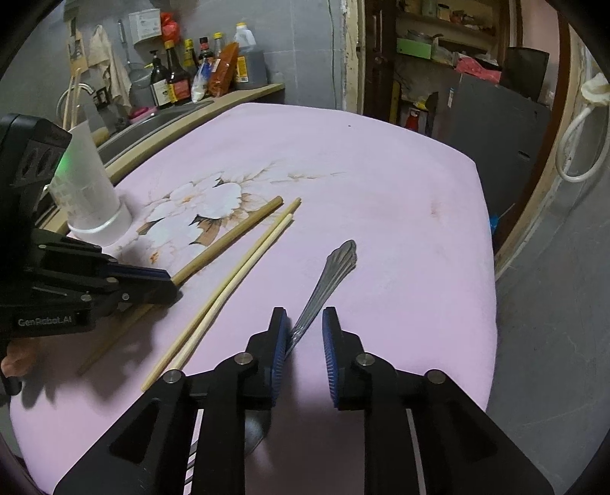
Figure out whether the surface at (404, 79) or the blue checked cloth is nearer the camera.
Not found.
